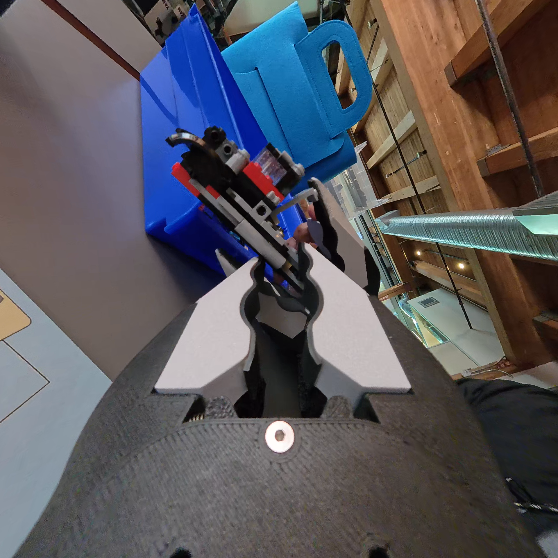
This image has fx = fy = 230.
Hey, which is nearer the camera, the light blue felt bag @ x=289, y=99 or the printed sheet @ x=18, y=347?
Looks like the printed sheet.
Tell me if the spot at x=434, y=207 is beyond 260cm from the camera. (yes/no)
yes
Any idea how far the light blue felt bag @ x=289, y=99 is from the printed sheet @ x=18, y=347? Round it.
Estimated: 56cm.
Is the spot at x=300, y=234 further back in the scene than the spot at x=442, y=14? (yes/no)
no
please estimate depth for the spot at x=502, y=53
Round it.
Around 252cm.
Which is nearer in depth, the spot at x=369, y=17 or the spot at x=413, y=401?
Going with the spot at x=413, y=401.
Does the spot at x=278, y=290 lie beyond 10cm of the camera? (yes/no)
yes
